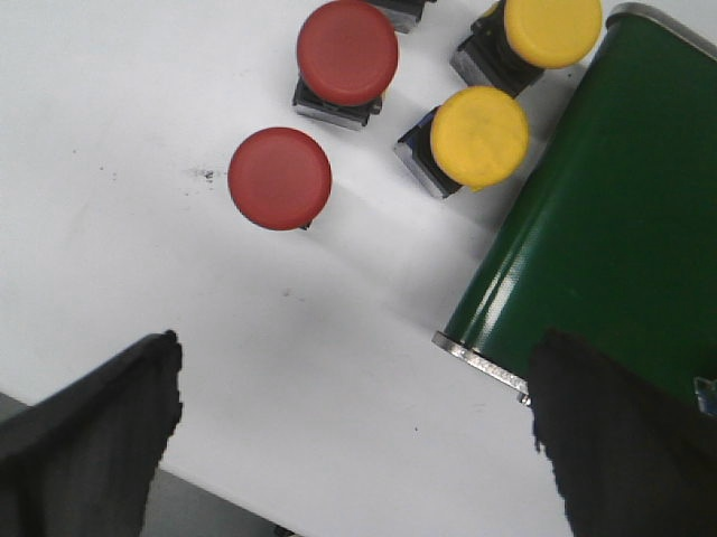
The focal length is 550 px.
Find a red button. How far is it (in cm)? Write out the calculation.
Location: (347, 47)
Edges: (297, 53), (398, 53)
Apparent span = 398 − 297 = 101 px
True span ≈ 3.7 cm
Distance = focal length × true span / apparent span = 550 × 3.7 / 101 = 20.1 cm
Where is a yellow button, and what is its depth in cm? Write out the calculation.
Location: (478, 129)
Edges: (444, 171), (514, 101)
Apparent span = √((514 − 444)² + (171 − 101)²) = 99 px
True span ≈ 3.8 cm
Distance = focal length × true span / apparent span = 550 × 3.8 / 99 = 21.1 cm
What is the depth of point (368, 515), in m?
0.29
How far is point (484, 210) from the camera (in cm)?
28.7
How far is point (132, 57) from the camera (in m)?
0.27
